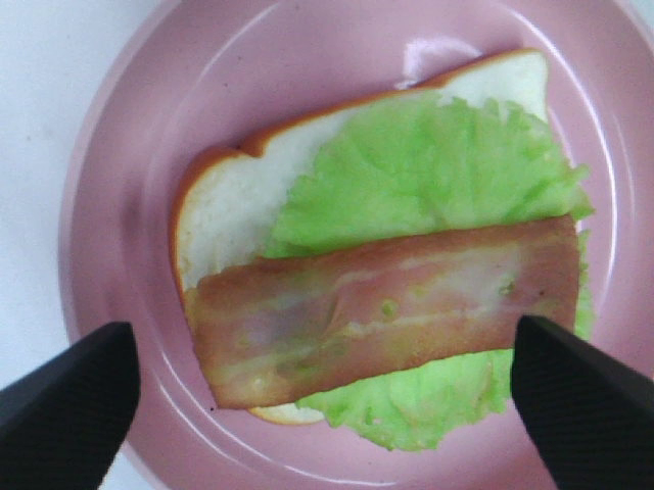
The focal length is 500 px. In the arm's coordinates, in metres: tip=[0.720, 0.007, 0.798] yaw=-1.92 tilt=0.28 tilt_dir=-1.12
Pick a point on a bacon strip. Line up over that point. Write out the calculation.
Bacon strip: at (287, 329)
Spot straight below the gripper: (305, 316)
Error right in the image: about -0.005 m
Error up in the image: about -0.003 m
Image right, in the arm's axes = (cos(yaw), sin(yaw)) = (cos(-1.92), sin(-1.92)) = (-0.342, -0.940)
Image up, in the arm's axes = (-sin(yaw), cos(yaw)) = (0.940, -0.342)
Move = error right * image right + error up * image up = -0.005 * (-0.342, -0.940) + (-0.003) * (0.940, -0.342) = (-0.001, 0.006) m
Target = tip + move = (0.720, 0.007) + (-0.001, 0.006) = (0.719, 0.013) m
Distance to move = sqrt((-0.001)^2 + 0.006^2) = 0.006 m
Lined up before moving (within 0.02 m)? 0.006 < 0.02, so yes
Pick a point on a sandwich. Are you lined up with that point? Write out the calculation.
Sandwich: at (364, 250)
Spot straight below the gripper: (305, 316)
Error right in the image: about 0.019 m
Error up in the image: about 0.018 m
Image right, in the arm's axes = (cos(yaw), sin(yaw)) = (cos(-1.92), sin(-1.92)) = (-0.342, -0.940)
Image up, in the arm's axes = (-sin(yaw), cos(yaw)) = (0.940, -0.342)
Move = error right * image right + error up * image up = 0.019 * (-0.342, -0.940) + 0.018 * (0.940, -0.342) = (0.010, -0.024) m
Target = tip + move = (0.720, 0.007) + (0.010, -0.024) = (0.730, -0.017) m
Distance to move = sqrt(0.010^2 + (-0.024)^2) = 0.026 m
Lined up (within 0.02 m)? 0.026 >= 0.02, so no
